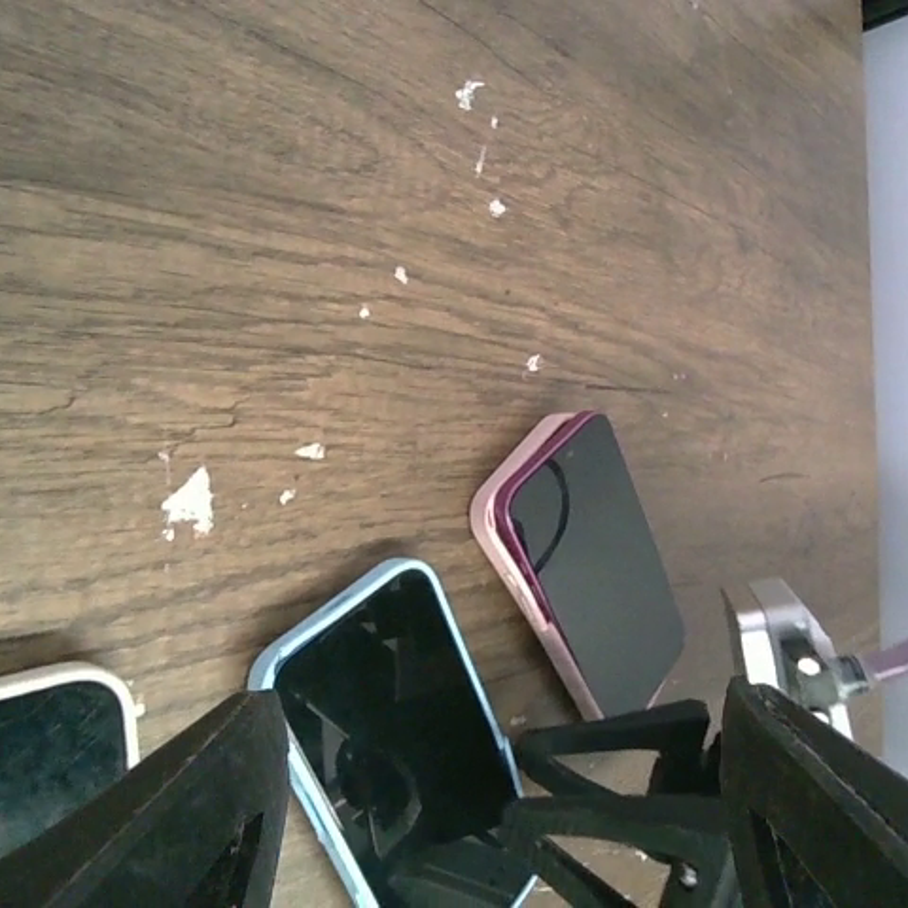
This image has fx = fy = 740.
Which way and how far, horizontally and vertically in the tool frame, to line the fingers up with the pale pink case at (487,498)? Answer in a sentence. To center the pale pink case at (487,498) on the tool axis, the gripper moves 0.2 in left and 2.5 in down.
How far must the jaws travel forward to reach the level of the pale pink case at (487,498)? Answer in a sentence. Along where the gripper points, the separation between its tips and the pale pink case at (487,498) is 7.2 in.
